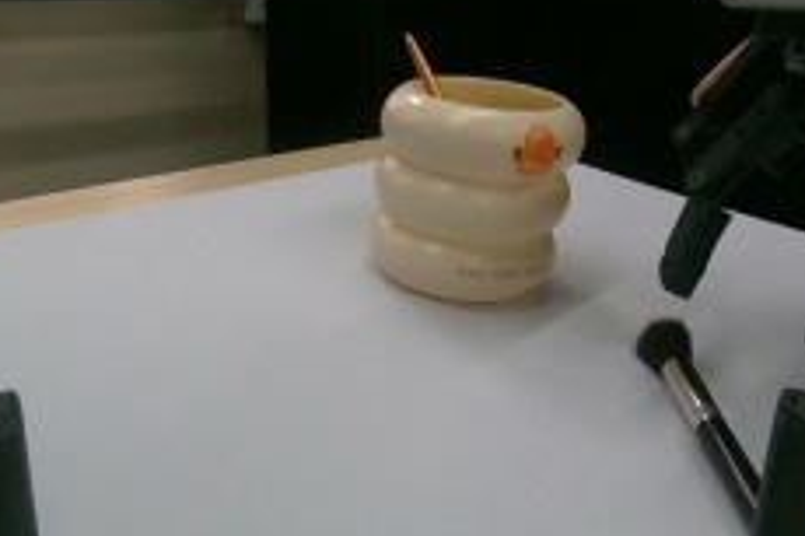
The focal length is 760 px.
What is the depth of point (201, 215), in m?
0.477
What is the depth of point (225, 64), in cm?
177.1
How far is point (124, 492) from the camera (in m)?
0.253
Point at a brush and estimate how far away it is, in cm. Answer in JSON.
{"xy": [663, 345], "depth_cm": 34.4}
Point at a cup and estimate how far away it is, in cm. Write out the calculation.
Position in the image: (488, 141)
Edges: (375, 179), (567, 199)
Size in the image = √((567 - 375)² + (199 - 179)²) = 193 px
True size ≈ 9.6 cm
Distance from the camera = focal length · true size / size in the image = 760 · 9.6 / 193 = 37.8 cm
